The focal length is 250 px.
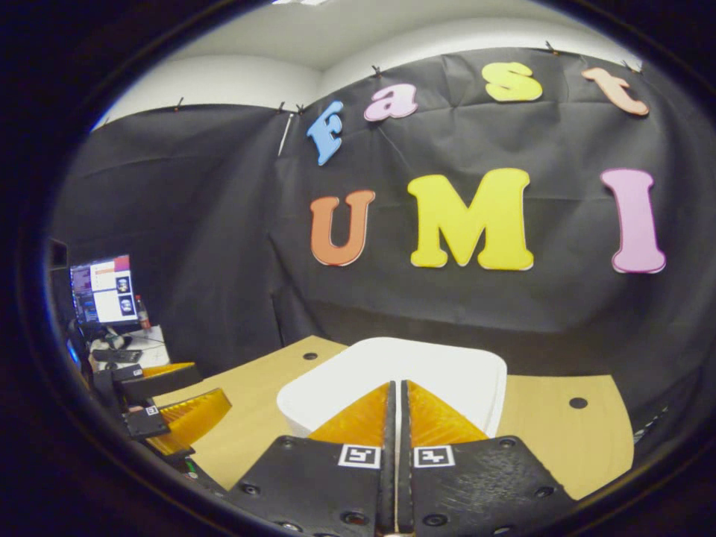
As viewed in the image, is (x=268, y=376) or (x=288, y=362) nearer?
(x=268, y=376)

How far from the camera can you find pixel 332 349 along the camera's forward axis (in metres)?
0.850

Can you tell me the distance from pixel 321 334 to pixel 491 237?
2.579 feet

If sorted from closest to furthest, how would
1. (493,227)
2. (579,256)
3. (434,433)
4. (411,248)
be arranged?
(434,433)
(579,256)
(493,227)
(411,248)

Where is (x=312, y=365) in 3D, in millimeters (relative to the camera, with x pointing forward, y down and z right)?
(731, 366, -165)

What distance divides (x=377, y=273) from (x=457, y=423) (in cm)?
69.0

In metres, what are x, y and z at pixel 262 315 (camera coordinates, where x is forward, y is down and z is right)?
(1.079, 0.249, -0.475)

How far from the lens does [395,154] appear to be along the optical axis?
698 millimetres

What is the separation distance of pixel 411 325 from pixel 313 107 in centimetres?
131.4

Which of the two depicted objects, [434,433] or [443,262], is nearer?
[434,433]

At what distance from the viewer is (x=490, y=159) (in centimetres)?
50.1

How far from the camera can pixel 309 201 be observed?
0.980 metres

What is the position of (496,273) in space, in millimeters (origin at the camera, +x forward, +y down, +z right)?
(518, 12, 342)

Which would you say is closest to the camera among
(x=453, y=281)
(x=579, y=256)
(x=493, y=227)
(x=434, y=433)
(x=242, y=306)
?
(x=434, y=433)

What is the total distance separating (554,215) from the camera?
403mm

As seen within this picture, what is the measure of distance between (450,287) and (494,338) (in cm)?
20.0

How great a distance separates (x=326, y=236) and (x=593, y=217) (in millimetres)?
879

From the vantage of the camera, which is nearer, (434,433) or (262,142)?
(434,433)

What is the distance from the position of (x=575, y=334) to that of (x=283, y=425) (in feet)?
2.511

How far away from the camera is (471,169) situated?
539 mm

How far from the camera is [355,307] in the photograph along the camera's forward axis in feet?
2.734

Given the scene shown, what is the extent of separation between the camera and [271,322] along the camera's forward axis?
3.620 feet

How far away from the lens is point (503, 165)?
47.8 cm
